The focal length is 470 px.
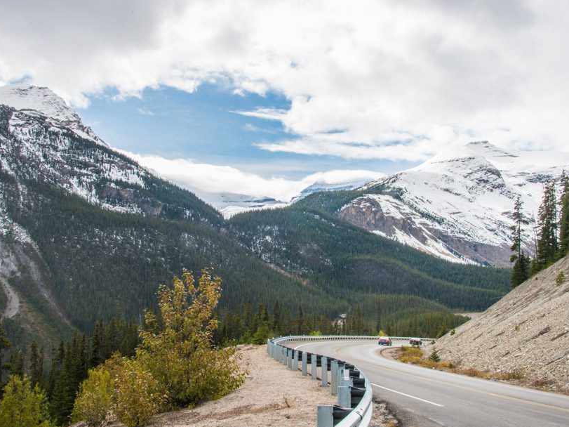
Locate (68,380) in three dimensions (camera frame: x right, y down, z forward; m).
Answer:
(-27.65, 21.49, 61.39)

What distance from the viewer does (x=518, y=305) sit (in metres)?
32.8

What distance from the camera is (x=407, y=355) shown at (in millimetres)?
33838

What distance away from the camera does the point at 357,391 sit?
7075mm

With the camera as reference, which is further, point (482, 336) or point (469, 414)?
point (482, 336)

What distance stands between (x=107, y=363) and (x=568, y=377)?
50.1m

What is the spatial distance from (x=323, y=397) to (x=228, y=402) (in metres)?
3.09

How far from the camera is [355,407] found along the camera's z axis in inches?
241

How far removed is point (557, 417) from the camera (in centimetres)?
939

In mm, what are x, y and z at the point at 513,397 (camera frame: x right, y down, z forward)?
(6334, 5085, 12597)

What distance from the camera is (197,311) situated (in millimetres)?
15891

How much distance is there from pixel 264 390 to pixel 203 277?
4.33m

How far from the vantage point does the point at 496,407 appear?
10.7 metres

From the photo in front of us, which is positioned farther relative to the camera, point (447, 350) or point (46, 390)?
point (46, 390)

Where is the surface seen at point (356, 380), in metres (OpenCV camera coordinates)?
(1.47, 3.40, 9.43)

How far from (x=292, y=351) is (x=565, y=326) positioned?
1198 cm

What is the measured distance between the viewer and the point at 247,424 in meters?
9.32

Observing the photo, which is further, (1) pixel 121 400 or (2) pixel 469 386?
(2) pixel 469 386

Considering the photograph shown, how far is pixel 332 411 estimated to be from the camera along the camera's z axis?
5.14 meters

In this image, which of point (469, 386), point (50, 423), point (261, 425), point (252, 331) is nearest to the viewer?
point (261, 425)

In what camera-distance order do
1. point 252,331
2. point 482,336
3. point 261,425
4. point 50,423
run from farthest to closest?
1. point 252,331
2. point 50,423
3. point 482,336
4. point 261,425

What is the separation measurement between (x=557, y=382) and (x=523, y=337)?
652cm

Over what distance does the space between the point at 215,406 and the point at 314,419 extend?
206 inches
